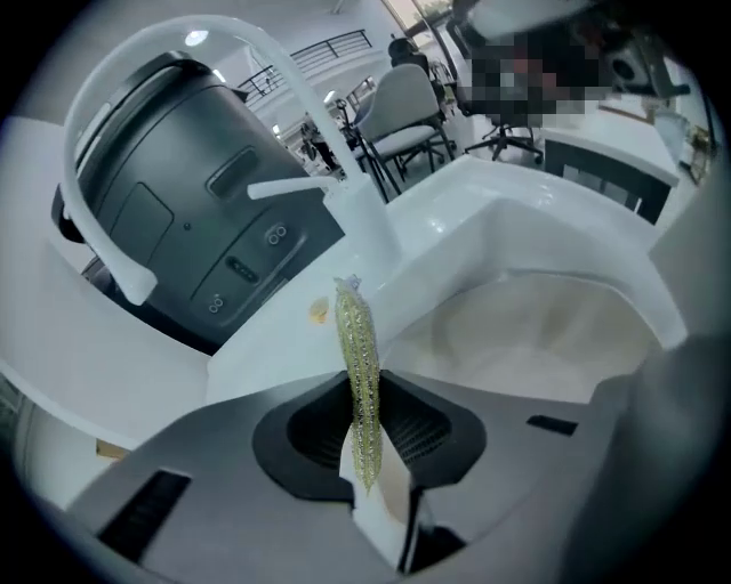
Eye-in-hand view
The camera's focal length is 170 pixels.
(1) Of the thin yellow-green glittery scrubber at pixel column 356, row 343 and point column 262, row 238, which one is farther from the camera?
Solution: Point column 262, row 238 is the farther one.
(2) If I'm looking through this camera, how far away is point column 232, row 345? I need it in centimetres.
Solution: About 29 cm.
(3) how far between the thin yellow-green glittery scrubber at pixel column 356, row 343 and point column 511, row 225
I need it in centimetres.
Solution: They're about 28 cm apart.
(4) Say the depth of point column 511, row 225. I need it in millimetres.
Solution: 201 mm or so.
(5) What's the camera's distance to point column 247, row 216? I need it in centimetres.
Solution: Around 30 cm.
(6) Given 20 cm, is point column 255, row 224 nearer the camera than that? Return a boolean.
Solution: false
